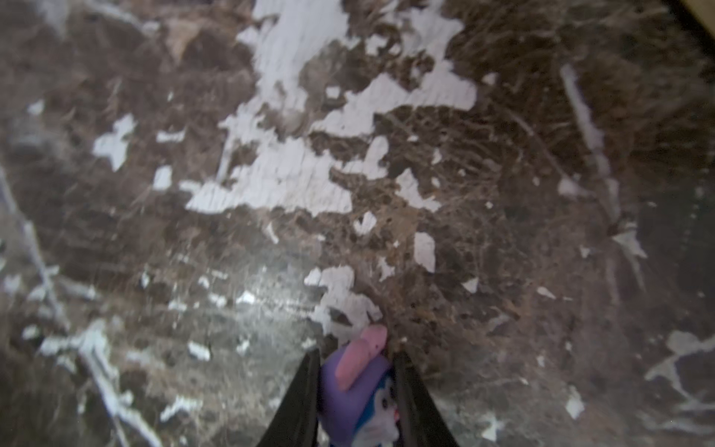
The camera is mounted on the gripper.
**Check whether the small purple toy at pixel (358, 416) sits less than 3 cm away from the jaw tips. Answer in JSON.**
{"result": true}

